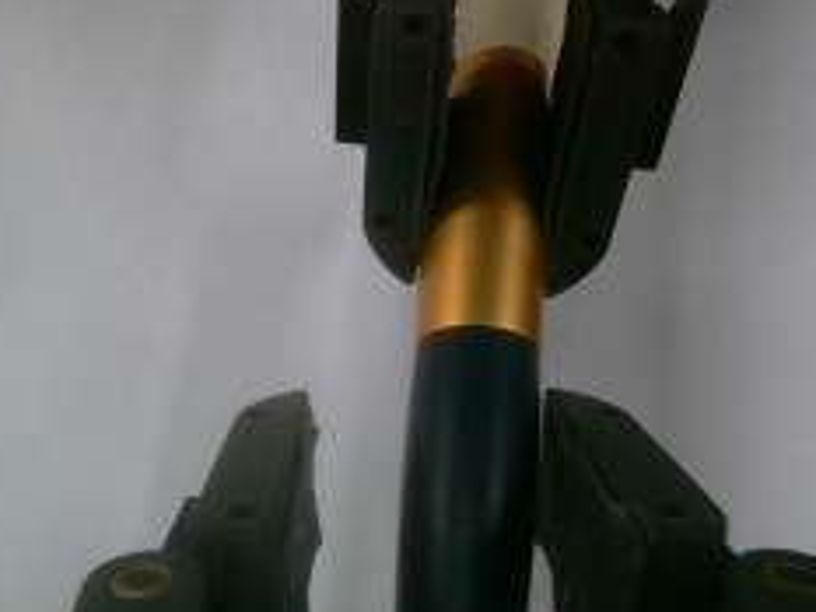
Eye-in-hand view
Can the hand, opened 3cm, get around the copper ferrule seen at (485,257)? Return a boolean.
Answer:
true
